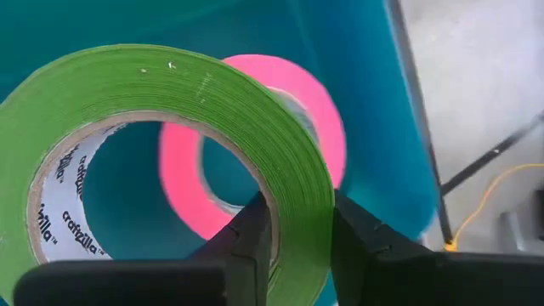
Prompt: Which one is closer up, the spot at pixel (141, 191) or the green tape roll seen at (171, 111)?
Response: The nearer one is the green tape roll seen at (171, 111).

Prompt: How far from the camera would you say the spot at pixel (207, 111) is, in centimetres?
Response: About 7.9 centimetres.

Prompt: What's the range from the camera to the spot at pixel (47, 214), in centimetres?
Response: 9.1 centimetres or so.

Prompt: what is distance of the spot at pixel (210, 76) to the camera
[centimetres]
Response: Estimated at 7.7 centimetres.

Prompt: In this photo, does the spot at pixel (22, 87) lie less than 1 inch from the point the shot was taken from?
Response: No.

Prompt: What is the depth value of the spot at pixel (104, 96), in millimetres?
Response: It's about 79 millimetres away.

